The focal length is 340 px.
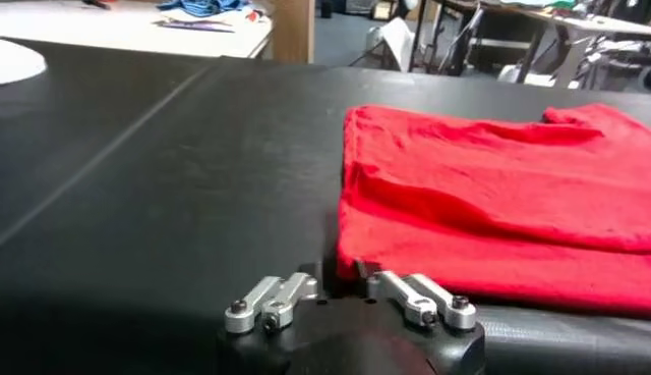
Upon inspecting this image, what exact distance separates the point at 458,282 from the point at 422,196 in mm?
77

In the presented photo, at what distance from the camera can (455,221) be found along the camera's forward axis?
283mm

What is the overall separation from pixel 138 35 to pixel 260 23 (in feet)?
1.146

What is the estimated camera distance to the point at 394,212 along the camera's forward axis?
291 mm

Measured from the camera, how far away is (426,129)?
0.434 meters

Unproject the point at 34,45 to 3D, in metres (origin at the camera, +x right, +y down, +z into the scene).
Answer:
(-0.587, -0.287, 0.665)

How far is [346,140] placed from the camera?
400 mm

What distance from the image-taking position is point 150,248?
259mm

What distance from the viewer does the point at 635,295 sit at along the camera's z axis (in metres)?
0.252

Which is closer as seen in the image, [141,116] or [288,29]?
[141,116]

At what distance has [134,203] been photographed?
0.985 ft

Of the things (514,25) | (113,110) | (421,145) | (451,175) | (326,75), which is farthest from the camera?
(514,25)

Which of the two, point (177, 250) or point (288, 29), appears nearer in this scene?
point (177, 250)

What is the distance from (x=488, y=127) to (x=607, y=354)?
31.3 cm

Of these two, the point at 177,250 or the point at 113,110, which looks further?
the point at 113,110

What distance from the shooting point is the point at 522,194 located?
0.334 metres

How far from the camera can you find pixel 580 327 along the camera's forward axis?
209 mm

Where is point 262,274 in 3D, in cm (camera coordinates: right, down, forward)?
(-4.7, 6.3, 24.5)

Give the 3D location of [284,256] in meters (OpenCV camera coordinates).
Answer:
(-0.033, 0.053, 0.262)

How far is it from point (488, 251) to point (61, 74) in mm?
675

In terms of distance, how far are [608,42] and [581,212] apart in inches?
83.29

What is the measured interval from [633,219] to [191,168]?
436 millimetres

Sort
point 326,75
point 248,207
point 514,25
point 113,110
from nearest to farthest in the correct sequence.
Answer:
point 248,207 → point 113,110 → point 326,75 → point 514,25
